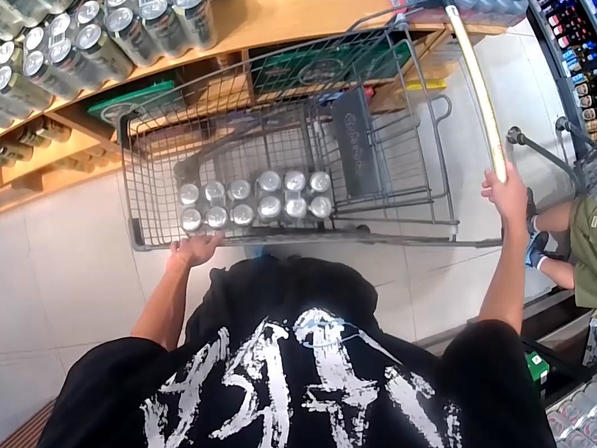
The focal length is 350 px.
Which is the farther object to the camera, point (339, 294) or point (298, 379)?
point (339, 294)

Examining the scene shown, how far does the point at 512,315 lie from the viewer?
42.3cm

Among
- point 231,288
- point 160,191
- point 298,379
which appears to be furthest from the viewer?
point 160,191

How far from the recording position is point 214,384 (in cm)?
30.8

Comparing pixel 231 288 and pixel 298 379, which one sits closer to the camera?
pixel 298 379

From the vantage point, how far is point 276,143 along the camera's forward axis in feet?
3.38

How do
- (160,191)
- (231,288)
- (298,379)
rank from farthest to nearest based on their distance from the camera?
(160,191)
(231,288)
(298,379)

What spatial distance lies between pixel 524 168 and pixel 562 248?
53.8cm

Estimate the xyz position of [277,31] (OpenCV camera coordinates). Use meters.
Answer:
(-0.034, -0.427, 0.677)

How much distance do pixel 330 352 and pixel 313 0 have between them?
2.377ft

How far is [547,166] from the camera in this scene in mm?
1399

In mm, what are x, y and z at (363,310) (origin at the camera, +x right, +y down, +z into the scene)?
(114, 146, 574)

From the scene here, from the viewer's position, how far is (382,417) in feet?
0.83

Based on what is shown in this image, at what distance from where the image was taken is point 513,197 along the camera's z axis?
0.50 meters

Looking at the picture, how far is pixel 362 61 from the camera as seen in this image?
2.481 ft

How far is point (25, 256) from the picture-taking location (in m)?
1.23

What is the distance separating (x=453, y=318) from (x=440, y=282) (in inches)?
8.01

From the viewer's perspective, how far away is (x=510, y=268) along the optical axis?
0.46 m

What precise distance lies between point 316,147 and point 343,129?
0.600 feet

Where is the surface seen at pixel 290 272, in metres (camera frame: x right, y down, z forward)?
(-0.014, 0.088, 0.629)

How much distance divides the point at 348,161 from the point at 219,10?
485mm

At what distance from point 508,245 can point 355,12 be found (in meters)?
0.60
